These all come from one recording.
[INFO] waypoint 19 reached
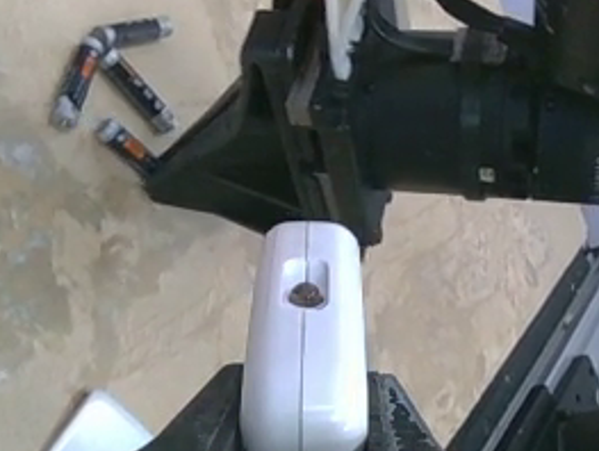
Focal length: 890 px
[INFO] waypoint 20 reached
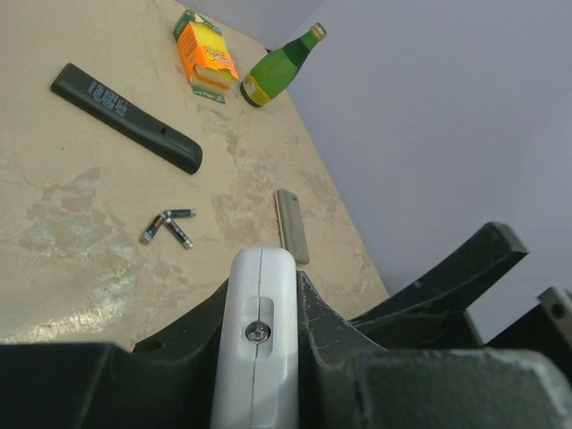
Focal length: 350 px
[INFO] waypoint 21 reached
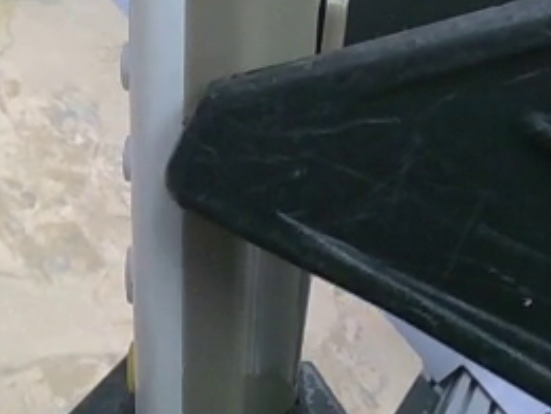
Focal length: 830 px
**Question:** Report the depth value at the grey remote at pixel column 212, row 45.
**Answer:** 0.086 m

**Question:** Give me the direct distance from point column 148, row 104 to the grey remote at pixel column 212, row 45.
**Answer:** 0.009 m

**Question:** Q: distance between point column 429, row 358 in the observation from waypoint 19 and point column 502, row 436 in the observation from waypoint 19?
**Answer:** 0.087 m

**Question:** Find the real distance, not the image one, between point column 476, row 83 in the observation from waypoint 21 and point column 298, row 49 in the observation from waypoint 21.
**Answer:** 0.024 m

